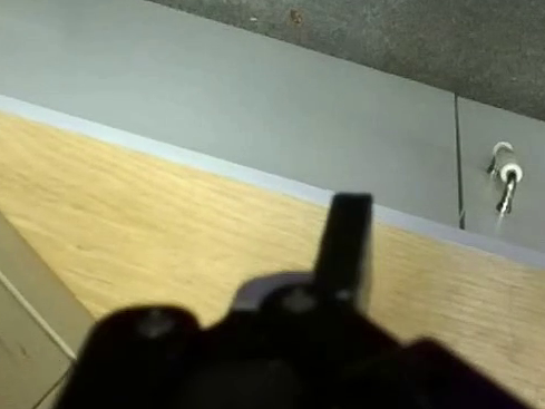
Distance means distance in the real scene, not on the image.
1. Measure the spot at pixel (251,387) to the spot at pixel (286,383), straight line.
roughly 6 mm
2. Camera-to-spot at pixel (318,307) range?
roughly 117 mm
3. Find the depth of the spot at pixel (169,291).
roughly 339 mm
4. How far does the spot at pixel (251,387) lie from the point of view of this shot?
roughly 117 mm
5. please estimate depth for the spot at pixel (286,383)
roughly 114 mm
